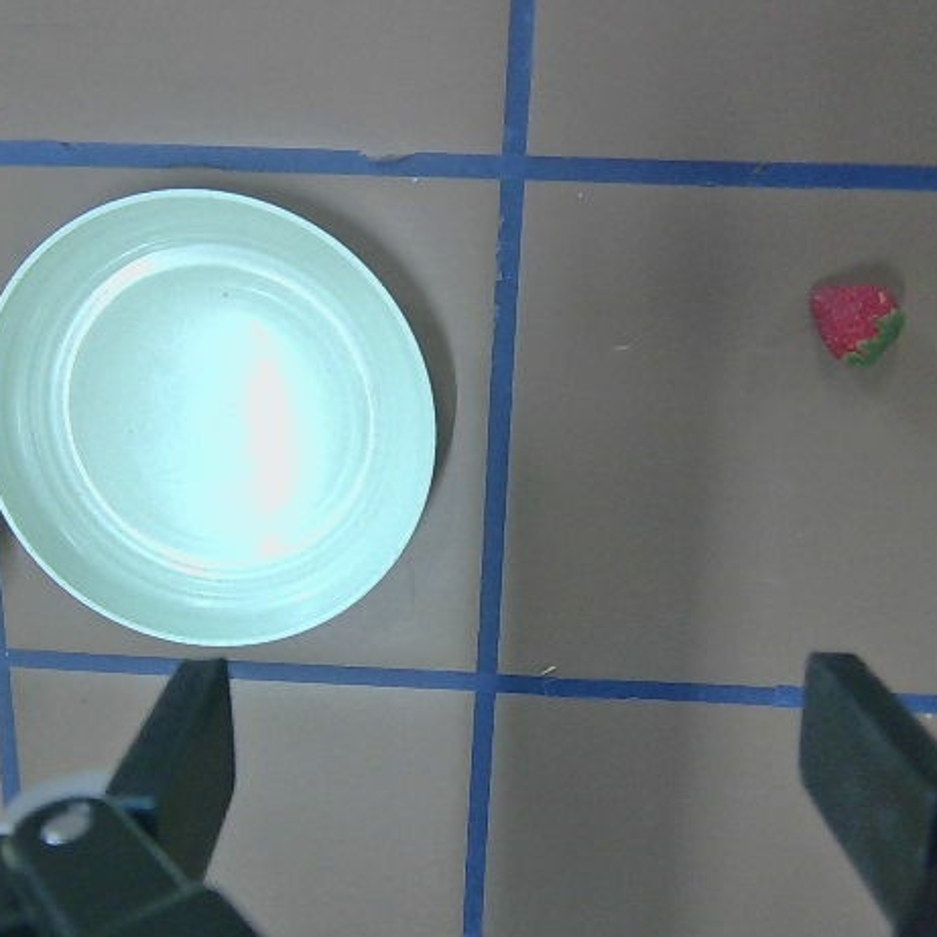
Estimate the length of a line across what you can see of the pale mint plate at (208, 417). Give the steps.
Real size ≈ 19.4 cm
Edges: (205, 192), (205, 643)
Apparent size = 643 − 192 = 451 px
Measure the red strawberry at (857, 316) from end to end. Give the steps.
Real size ≈ 3.1 cm
Edges: (857, 285), (857, 362)
Apparent size = 362 − 285 = 77 px
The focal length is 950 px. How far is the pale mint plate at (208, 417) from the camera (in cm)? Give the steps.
Distance = focal length × real size / apparent size = 950 × 19.4 / 451 = 40.9 cm
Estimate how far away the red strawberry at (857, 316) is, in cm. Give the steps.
Distance = focal length × real size / apparent size = 950 × 3.1 / 77 = 38.2 cm
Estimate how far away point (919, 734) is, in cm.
11.7
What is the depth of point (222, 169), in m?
0.396
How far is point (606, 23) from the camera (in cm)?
37.4
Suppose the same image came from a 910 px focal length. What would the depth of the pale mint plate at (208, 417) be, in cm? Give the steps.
Distance = focal length × real size / apparent size = 910 × 19.4 / 451 = 39.1 cm
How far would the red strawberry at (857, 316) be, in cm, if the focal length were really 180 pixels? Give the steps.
Distance = focal length × real size / apparent size = 180 × 3.1 / 77 = 7.2 cm
